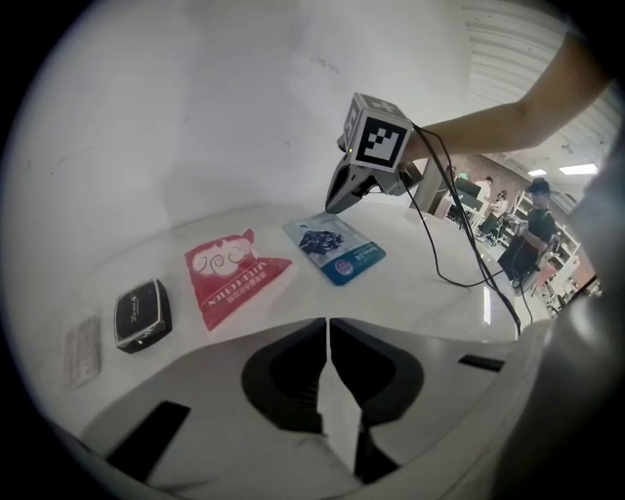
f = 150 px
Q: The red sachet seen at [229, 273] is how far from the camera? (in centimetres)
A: 12.7 centimetres or so.
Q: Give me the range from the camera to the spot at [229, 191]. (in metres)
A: Roughly 0.244 metres.
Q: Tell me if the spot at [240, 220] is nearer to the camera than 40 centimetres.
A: Yep.
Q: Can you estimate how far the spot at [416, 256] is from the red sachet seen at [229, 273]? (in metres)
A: I get 0.276 metres.
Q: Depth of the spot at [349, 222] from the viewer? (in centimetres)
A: Somewhere near 29.0 centimetres.
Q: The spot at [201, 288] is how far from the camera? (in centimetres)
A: Depth: 11.8 centimetres.
